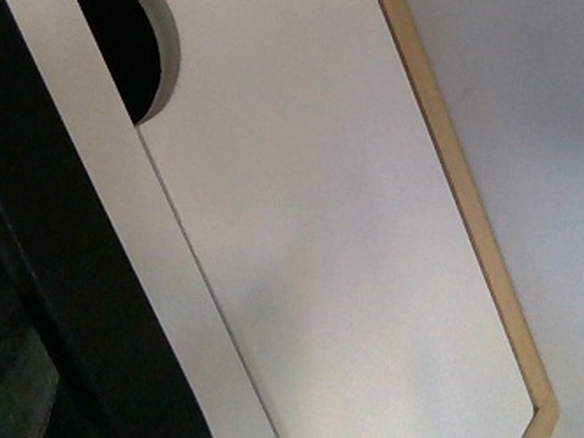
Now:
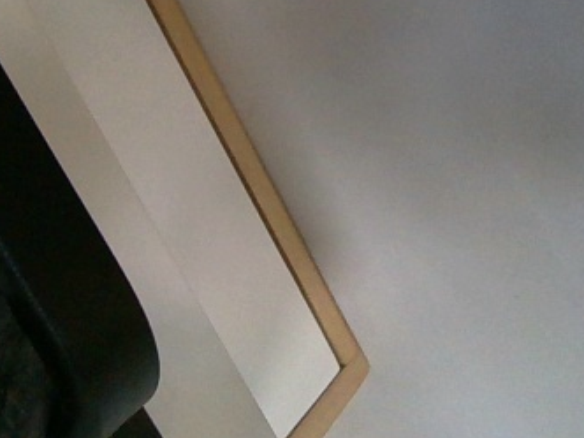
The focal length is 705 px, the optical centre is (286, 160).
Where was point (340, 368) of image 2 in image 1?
[534, 412]
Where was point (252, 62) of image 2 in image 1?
[482, 48]
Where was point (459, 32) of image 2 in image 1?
out of view
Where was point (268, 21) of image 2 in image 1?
[517, 0]
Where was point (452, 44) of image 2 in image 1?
out of view
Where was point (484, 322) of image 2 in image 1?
out of view
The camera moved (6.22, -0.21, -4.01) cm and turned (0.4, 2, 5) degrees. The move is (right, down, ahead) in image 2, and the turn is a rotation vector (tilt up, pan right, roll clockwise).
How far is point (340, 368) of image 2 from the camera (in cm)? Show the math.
In image 1: (534, 412)
Lens distortion: small
Corrected for the turn = (534, 412) rotated by (-0.4, -2, -5) degrees = (528, 393)
Shift in x = 528 - 340 = 188 px
Pixels from centre = 528 - 286 = 242 px
Depth = (focal length × move right - pixels from centre × move ahead) / shift = (705 × 6.22 - 242 × (-4.01)) / 188 = (4385.1 - (-970.42)) / 188 = 5355.52 / 188 = 28.5 cm
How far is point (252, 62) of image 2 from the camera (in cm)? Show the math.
In image 1: (482, 48)
Lens distortion: small
Corrected for the turn = (482, 48) rotated by (-0.4, -2, -5) degrees = (445, 39)
Shift in x = 445 - 252 = 193 px
Pixels from centre = 445 - 286 = 159 px
Depth = (focal length × move right - pixels from centre × move ahead) / shift = (705 × 6.22 - 159 × (-4.01)) / 193 = (4385.1 - (-637.59)) / 193 = 5022.69 / 193 = 26.0 cm
